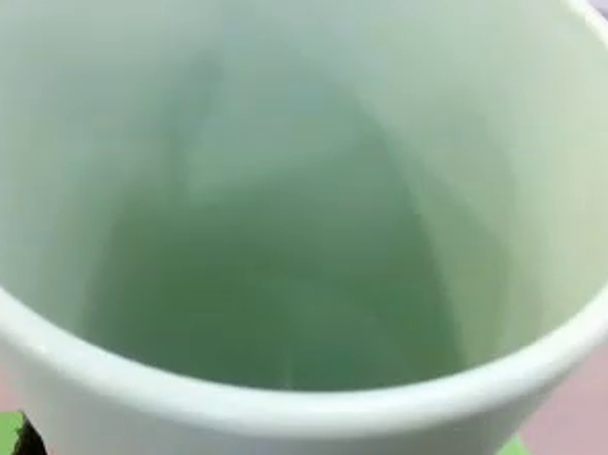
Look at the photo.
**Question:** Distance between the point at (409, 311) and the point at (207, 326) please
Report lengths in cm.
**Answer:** ~4.2 centimeters.

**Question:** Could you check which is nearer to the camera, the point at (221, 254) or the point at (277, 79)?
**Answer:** The point at (277, 79).

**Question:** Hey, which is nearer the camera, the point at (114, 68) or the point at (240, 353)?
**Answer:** The point at (114, 68).

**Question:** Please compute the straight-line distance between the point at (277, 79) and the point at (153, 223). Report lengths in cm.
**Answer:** ~3.5 centimeters.

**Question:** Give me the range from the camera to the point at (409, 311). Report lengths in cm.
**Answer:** ~15.0 centimeters.

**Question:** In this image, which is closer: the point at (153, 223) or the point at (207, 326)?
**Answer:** The point at (153, 223).

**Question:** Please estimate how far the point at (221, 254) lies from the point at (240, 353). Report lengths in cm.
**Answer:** ~2.7 centimeters.

